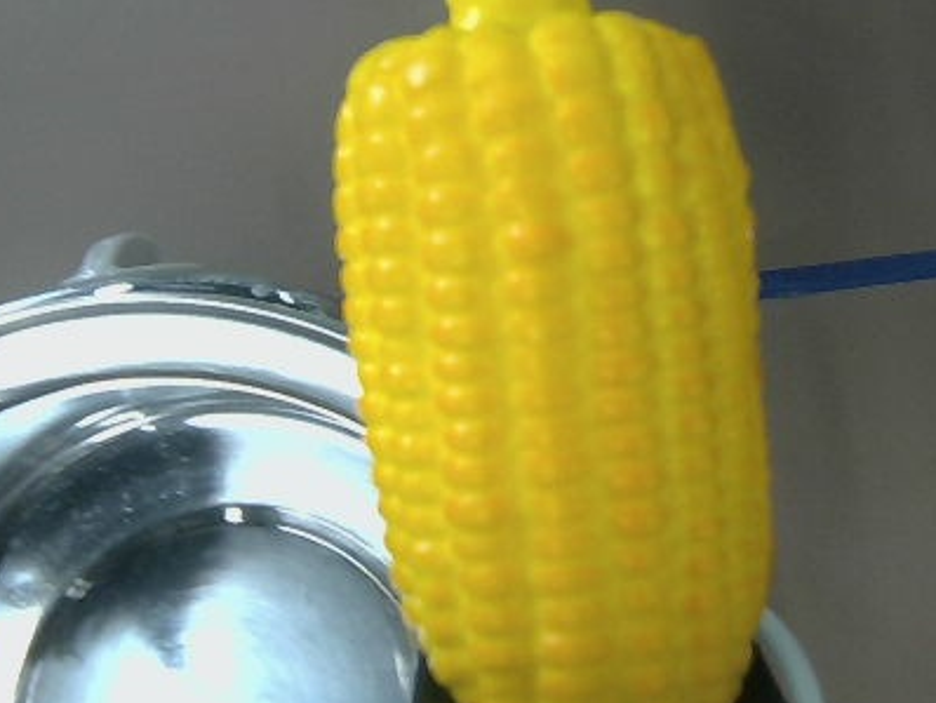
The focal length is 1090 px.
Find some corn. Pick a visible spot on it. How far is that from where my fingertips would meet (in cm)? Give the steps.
Where the fingertips would meet: at (582, 679), depth ≈ 16.0 cm
Corn: at (546, 217), depth ≈ 11.4 cm
Ahead = object depth - fingertip depth = 11.4 - 16.0 = -4.6 cm
Right of the fingertips ≈ -0.7 cm
Down from the fingertips ≈ -6.5 cm
Total distance = sqrt(ahead^2 + right^2 + down^2) = sqrt((-4.6)^2 + (-0.7)^2 + (-6.5)^2) = 8.0 cm
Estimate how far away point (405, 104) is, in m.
0.118
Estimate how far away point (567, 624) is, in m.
0.117
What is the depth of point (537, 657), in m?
0.118
